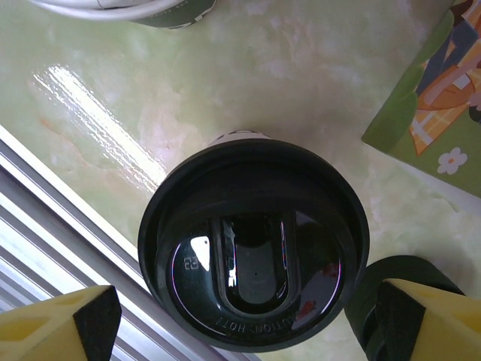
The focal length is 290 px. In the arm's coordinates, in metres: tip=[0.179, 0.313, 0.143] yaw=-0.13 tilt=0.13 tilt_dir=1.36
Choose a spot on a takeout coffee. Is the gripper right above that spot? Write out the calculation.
Takeout coffee: pixel (252, 248)
Spot straight below the gripper: (247, 279)
Offset right in the picture ≈ 0.001 m
Offset up in the picture ≈ 0.012 m
Picture right, in the arm's axes = (cos(yaw), sin(yaw)) = (cos(-0.13), sin(-0.13)) = (0.992, -0.130)
Picture up, in the arm's axes = (-sin(yaw), cos(yaw)) = (0.130, 0.992)
Move = offset right × picture right + offset up × picture up = 0.001 × (0.992, -0.130) + 0.012 × (0.130, 0.992) = (0.003, 0.012) m
Target = tip + move = (0.179, 0.313) + (0.003, 0.012) = (0.182, 0.325) m
Distance to move = √(0.003² + 0.012²) = 0.012 m
Lined up (within 0.02 m)? 0.012 < 0.02, so yes
